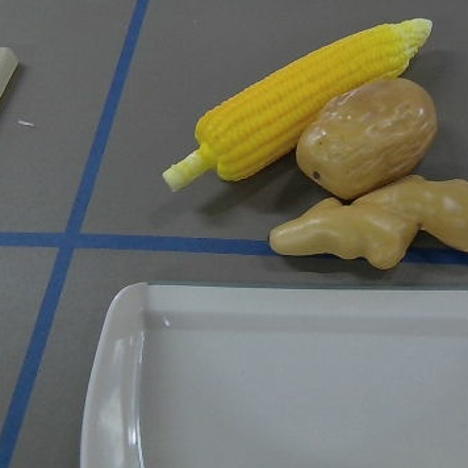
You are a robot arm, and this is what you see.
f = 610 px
Operator: Suppose the brown potato is to be moved into the yellow corn cob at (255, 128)'s column of the photo. Is the needed shift toward the left?
A) no B) yes
Robot: B) yes
Operator: Which is nearer to bumping into the bottom border of the picture: the yellow corn cob or the knobbly ginger root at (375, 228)?
A) the yellow corn cob B) the knobbly ginger root
Robot: B) the knobbly ginger root
Operator: If the image is given a quarter turn clockwise, would the yellow corn cob end up above or below the knobbly ginger root?
A) above B) below
Robot: A) above
Operator: Which border of the image, left or right, is nearer to the brown potato?
A) right B) left
Robot: A) right
Operator: Would the knobbly ginger root be right of centre in a horizontally flipped copy of this image?
A) yes B) no
Robot: B) no
